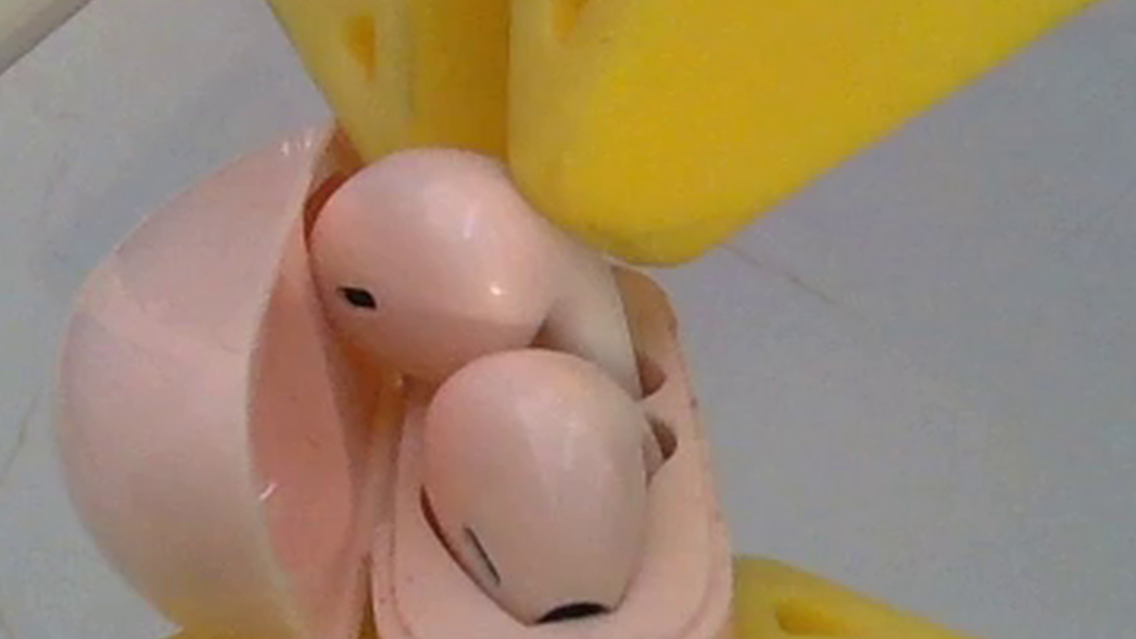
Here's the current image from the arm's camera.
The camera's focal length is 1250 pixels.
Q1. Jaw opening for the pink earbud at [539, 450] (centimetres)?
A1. Approx. 1.2cm.

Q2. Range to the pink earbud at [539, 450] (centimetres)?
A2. Approx. 6.4cm.

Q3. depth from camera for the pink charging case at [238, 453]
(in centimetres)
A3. Approx. 6.3cm.

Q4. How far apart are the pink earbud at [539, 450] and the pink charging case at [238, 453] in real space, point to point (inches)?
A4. Approx. 0.6in.

